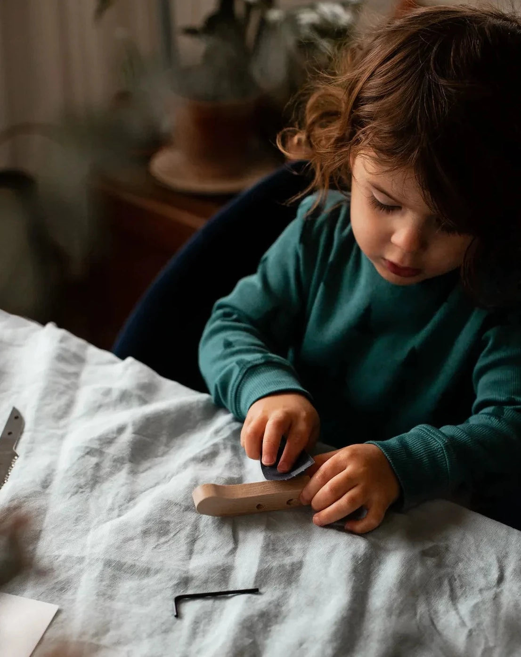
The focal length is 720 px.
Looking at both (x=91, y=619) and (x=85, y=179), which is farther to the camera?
(x=85, y=179)

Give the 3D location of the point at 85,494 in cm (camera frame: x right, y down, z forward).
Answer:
(-15, 14, 61)

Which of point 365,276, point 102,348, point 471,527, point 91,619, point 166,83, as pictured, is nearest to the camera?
point 91,619

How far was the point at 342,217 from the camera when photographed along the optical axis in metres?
0.89

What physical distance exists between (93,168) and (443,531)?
4.43 ft

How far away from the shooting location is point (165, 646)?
0.50m

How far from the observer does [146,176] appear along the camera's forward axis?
1655 mm

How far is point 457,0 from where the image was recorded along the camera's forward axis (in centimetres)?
123

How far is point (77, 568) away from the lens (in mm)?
545

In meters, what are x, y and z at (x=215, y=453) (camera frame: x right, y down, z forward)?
(-0.04, 0.12, 0.67)

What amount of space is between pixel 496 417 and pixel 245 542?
31 cm

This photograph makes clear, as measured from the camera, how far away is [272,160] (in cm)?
160

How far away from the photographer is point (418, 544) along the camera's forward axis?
0.59 metres

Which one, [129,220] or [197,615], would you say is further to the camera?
[129,220]

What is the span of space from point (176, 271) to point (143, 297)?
0.19 ft

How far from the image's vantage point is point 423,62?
26.0 inches

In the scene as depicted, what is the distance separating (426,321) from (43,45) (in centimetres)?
113

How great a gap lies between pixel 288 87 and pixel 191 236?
0.38 meters

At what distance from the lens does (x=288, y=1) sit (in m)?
1.67

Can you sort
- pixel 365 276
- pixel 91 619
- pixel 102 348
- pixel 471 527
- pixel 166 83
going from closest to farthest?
pixel 91 619 < pixel 471 527 < pixel 365 276 < pixel 166 83 < pixel 102 348

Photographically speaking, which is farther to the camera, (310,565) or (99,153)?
(99,153)

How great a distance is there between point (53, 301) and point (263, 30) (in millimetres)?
819

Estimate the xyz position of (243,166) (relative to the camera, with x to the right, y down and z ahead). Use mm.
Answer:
(-36, -350, 1551)
